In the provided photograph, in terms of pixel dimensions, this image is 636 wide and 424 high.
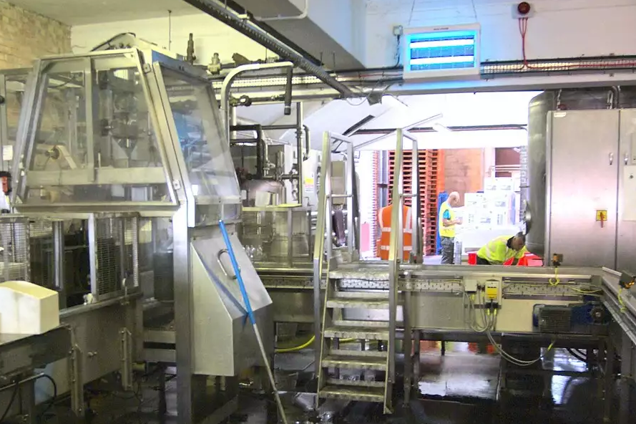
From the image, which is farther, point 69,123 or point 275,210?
point 275,210

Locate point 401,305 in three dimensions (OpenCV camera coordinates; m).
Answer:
(0.63, 0.71, 5.41)

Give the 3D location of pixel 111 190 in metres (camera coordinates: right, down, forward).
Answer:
(-1.33, -0.14, 4.53)

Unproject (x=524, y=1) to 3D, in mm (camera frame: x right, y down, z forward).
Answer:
(1869, -1908, 6903)

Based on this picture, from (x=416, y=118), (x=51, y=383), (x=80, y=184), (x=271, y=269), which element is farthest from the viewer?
(x=416, y=118)

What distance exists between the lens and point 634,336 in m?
3.24

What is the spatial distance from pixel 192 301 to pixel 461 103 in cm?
813

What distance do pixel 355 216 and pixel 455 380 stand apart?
2.25m

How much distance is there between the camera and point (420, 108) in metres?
11.8

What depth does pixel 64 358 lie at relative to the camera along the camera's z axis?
3.22 meters

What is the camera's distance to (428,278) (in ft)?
17.6

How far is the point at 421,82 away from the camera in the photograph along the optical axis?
22.8 ft

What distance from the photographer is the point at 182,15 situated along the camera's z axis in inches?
306

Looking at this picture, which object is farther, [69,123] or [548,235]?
[548,235]

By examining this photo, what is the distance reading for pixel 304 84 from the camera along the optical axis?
291 inches

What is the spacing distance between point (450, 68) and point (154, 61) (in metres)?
3.09

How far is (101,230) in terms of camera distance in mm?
4096

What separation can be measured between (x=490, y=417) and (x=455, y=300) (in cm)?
87

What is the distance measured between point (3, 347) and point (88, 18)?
6095 mm

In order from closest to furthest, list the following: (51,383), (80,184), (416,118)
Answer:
(51,383) → (80,184) → (416,118)

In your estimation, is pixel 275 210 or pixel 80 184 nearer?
pixel 80 184

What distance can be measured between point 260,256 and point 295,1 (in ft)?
7.96

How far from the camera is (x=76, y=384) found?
3670 millimetres
